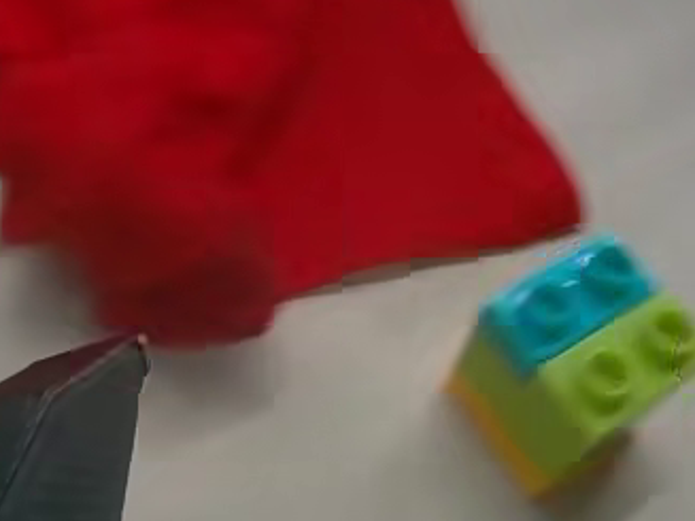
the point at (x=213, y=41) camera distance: 8.6 in
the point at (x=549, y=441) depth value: 6.2 in
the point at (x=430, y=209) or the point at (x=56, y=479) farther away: The point at (x=430, y=209)
